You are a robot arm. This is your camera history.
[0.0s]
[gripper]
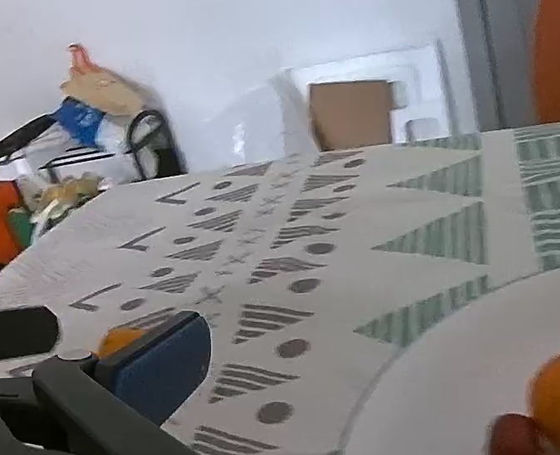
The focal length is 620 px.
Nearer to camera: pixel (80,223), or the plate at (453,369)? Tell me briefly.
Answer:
The plate at (453,369), I think.
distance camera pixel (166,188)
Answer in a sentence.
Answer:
It's about 0.625 m away.
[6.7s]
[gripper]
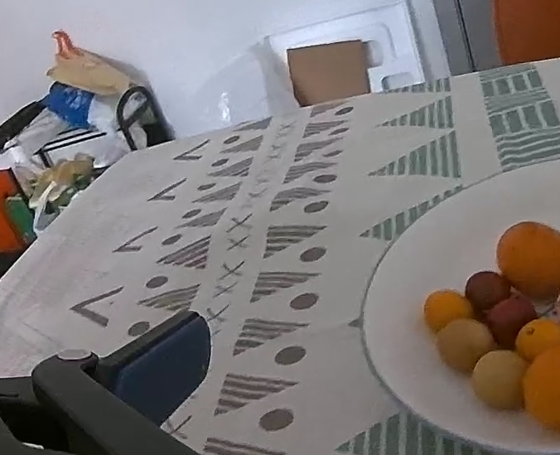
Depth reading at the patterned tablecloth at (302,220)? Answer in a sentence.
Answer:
It's roughly 0.463 m from the lens.
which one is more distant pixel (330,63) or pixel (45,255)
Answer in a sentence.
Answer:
Pixel (330,63) is the farther one.
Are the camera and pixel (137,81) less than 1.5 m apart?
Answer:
Nope
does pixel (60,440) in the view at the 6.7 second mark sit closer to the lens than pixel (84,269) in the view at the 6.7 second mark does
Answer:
Yep
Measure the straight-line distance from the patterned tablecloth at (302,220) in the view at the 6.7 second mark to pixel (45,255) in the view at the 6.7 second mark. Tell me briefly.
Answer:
Around 0.292 m.
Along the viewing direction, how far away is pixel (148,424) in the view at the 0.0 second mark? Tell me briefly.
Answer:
Close to 0.076 m.
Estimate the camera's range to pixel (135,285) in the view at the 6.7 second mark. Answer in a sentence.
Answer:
I'd say 0.479 m.
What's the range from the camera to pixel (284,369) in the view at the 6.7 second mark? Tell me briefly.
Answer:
0.347 m, roughly.
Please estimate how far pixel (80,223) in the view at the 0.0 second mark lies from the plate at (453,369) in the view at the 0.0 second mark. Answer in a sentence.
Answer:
That's roughly 0.465 m.
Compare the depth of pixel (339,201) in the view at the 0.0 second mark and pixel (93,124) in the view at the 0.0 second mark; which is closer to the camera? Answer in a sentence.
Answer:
That's pixel (339,201) in the view at the 0.0 second mark.
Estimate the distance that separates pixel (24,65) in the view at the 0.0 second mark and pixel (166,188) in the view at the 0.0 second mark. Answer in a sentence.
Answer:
I'd say 1.870 m.
